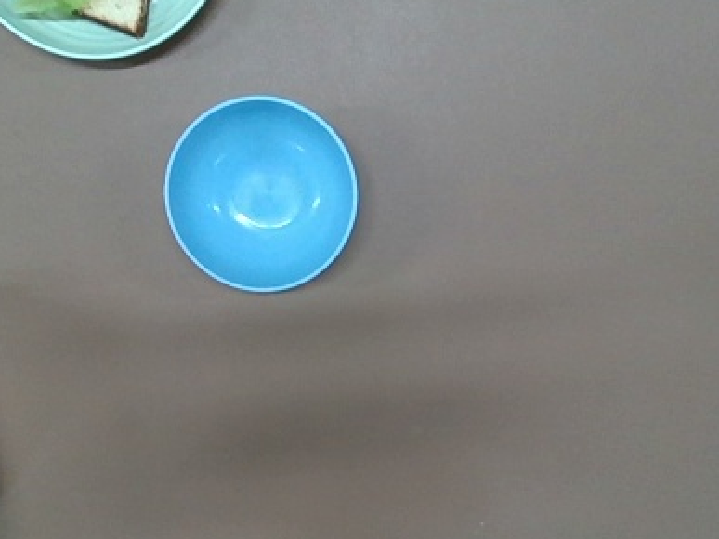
**check: width of the bowl seen at 259,192 < 10 cm? True or false?**
False

